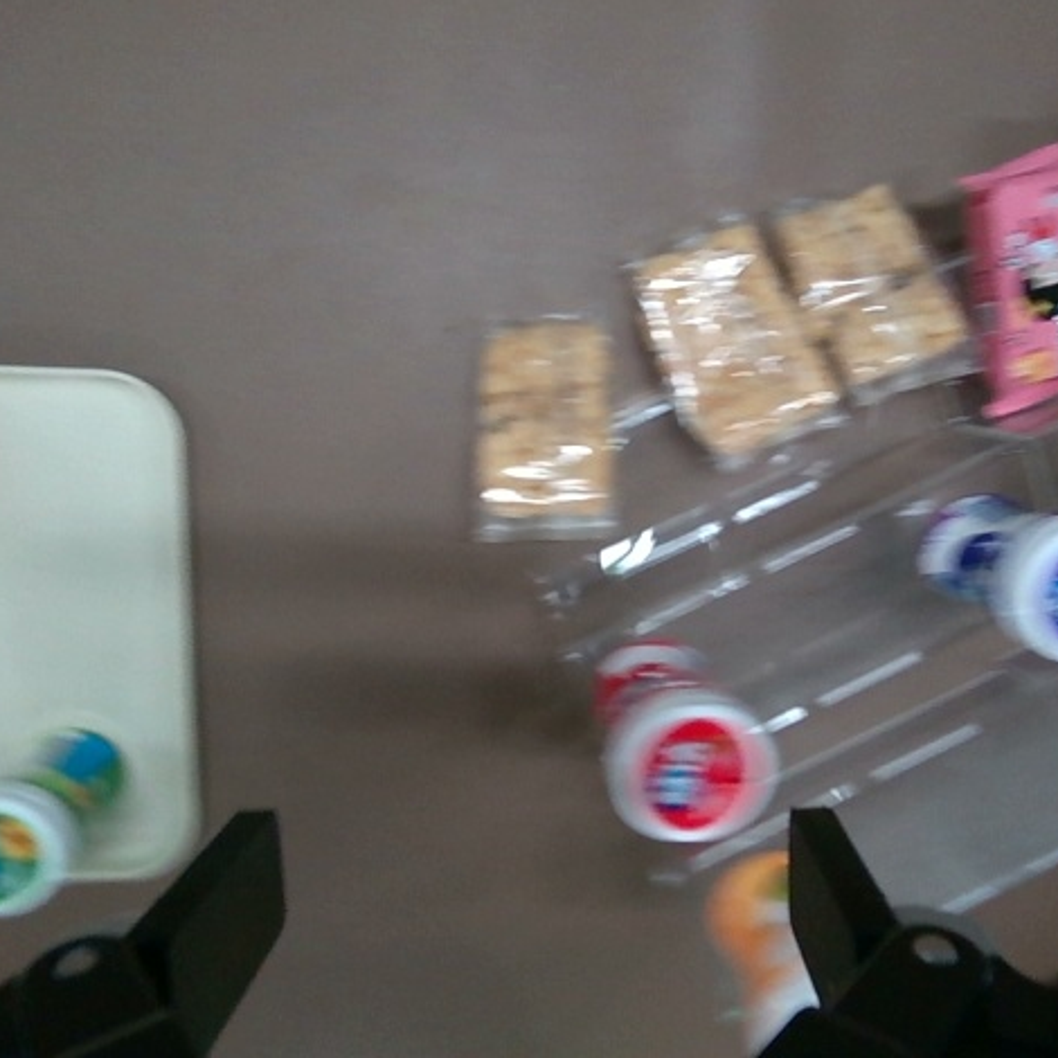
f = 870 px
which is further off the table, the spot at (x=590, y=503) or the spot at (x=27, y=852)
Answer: the spot at (x=27, y=852)
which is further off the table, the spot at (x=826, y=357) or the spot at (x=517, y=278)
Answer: the spot at (x=826, y=357)
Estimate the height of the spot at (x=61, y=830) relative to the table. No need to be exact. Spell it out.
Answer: three inches
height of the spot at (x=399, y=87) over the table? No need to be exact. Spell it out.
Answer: zero inches
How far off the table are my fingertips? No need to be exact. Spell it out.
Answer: twelve inches
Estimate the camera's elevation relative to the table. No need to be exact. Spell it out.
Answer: eighteen inches
